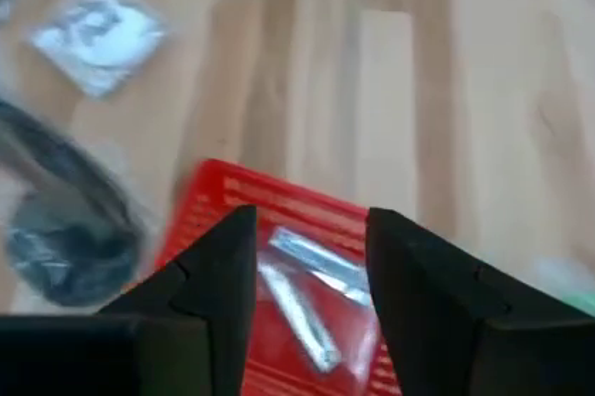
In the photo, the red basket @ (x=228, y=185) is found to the left of the gripper.
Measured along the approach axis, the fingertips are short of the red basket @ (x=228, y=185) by 0.168 metres.
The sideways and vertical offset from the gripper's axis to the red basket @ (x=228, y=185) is 0.036 metres to the left and 0.071 metres down.
